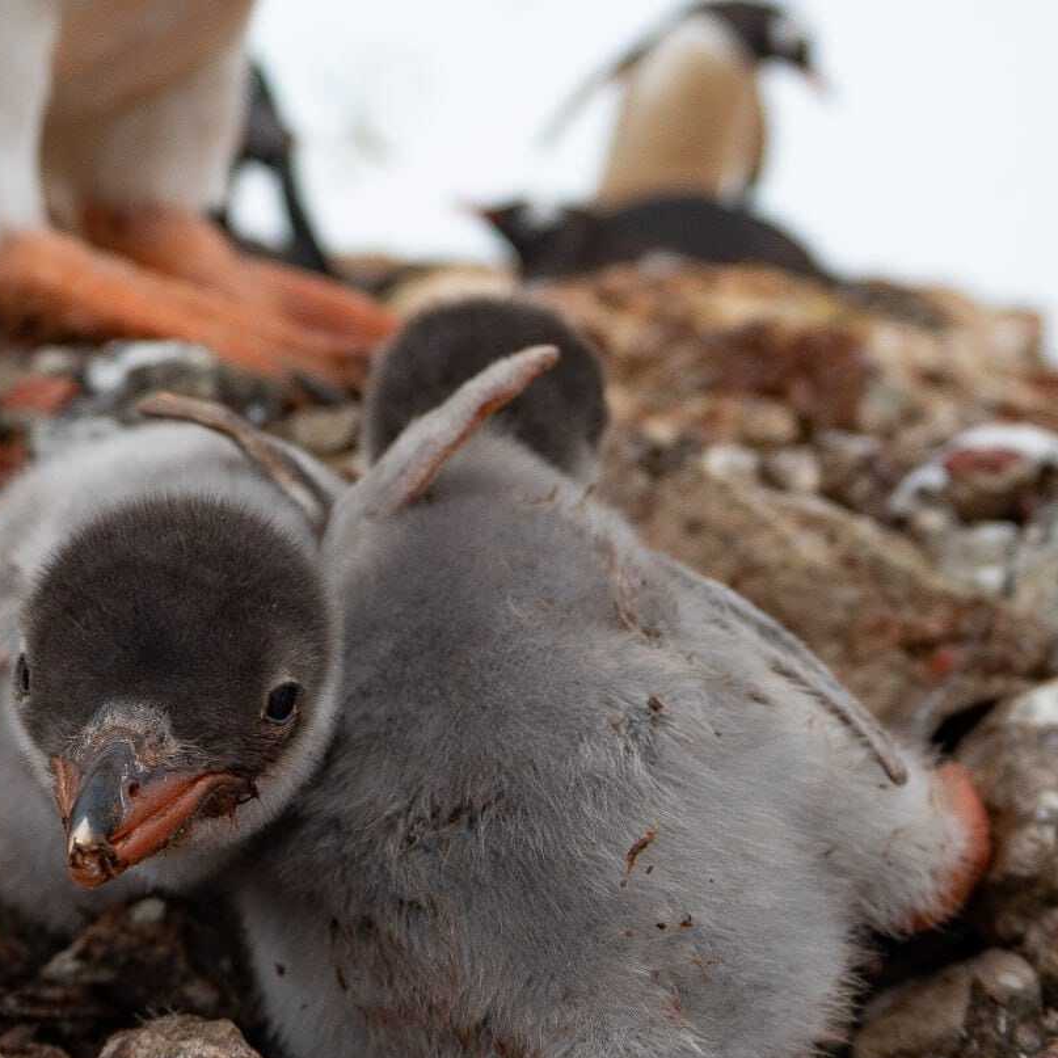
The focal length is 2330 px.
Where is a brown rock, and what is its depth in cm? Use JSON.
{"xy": [843, 591], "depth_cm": 45.6}
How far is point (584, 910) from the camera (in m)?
0.350
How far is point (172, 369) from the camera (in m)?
0.530
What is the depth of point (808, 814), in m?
0.370
